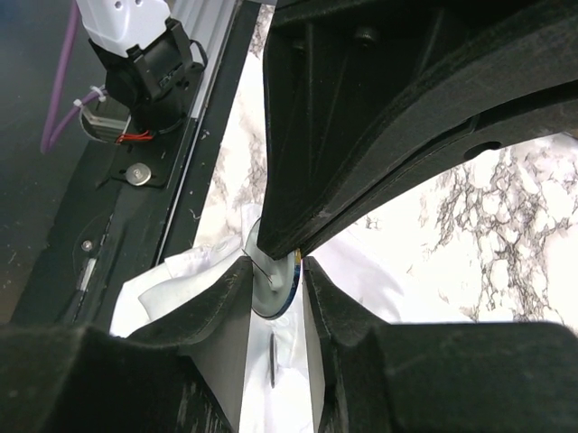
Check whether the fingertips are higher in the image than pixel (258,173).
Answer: No.
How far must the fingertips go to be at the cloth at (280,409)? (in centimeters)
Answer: 21.9 centimetres.
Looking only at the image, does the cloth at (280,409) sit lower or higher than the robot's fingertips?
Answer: Lower.
